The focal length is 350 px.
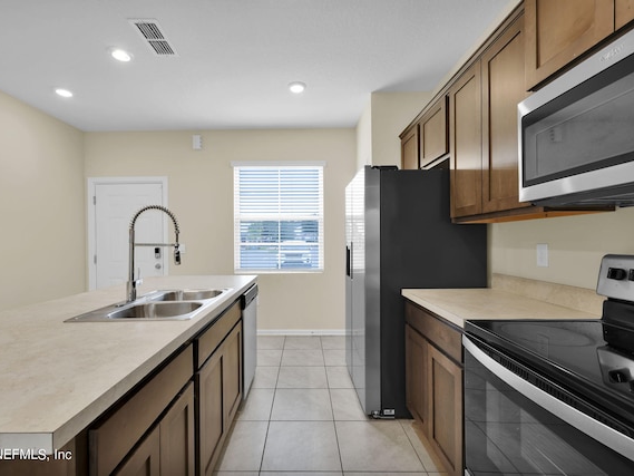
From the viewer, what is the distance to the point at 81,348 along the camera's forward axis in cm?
101

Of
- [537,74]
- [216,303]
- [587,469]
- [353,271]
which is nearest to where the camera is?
[587,469]

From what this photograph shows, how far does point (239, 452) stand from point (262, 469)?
23 centimetres

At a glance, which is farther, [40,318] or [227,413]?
[227,413]

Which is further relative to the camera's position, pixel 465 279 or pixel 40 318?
pixel 465 279

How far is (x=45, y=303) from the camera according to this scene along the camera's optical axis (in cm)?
167

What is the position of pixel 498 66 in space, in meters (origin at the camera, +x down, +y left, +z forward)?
(-0.83, -0.88, 1.71)

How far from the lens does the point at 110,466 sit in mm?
772

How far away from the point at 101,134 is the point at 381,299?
4316 mm

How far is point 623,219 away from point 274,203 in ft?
11.9

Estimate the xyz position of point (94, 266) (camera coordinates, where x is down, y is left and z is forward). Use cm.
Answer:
(39, 299, 453)

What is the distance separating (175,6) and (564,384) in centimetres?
267

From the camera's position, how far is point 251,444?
207cm

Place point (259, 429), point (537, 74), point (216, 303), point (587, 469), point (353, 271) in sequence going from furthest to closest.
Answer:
point (353, 271) > point (259, 429) > point (216, 303) > point (537, 74) > point (587, 469)

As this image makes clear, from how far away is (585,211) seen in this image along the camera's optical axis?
1458 mm

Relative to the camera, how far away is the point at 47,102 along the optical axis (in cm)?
353

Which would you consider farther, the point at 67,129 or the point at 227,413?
the point at 67,129

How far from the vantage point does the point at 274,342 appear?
4.15 meters

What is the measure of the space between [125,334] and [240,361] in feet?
4.20

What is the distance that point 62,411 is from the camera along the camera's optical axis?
640mm

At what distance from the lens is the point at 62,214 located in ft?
13.5

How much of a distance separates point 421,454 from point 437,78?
9.89 ft

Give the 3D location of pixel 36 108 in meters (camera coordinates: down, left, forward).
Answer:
(-1.42, 3.08, 3.68)
